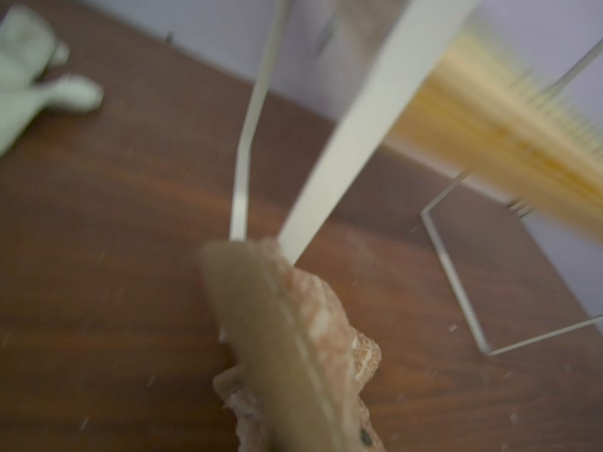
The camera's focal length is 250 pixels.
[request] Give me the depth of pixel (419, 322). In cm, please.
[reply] ~25.1 centimetres
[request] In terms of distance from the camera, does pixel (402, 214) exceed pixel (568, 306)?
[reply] no
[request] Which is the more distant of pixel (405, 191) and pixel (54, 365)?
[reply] pixel (405, 191)
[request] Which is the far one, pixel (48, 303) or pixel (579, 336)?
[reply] pixel (579, 336)
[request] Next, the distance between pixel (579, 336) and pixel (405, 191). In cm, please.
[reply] ~34.5 centimetres
